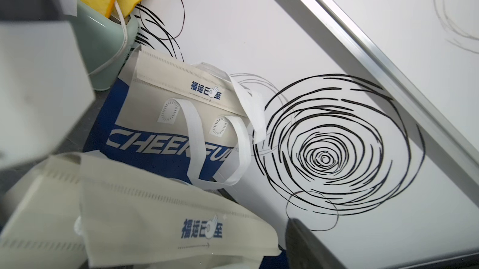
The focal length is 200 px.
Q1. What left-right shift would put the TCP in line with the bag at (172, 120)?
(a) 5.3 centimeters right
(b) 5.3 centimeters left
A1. b

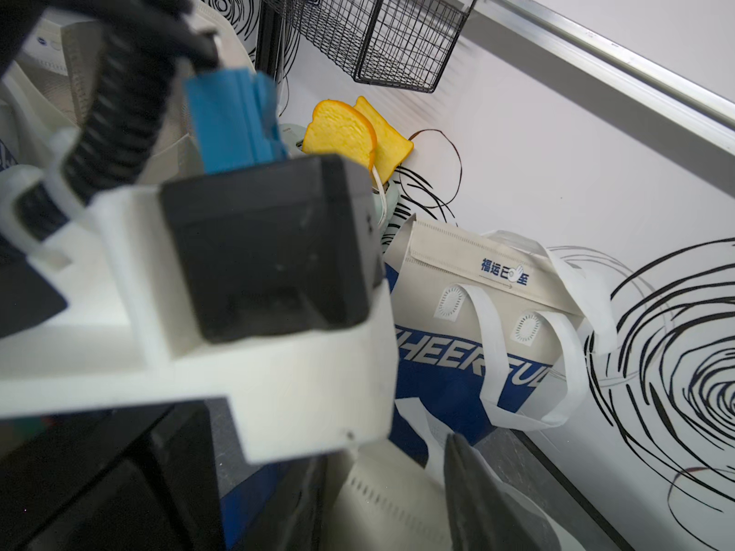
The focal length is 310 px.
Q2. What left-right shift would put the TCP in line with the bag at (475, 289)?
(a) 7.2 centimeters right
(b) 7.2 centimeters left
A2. a

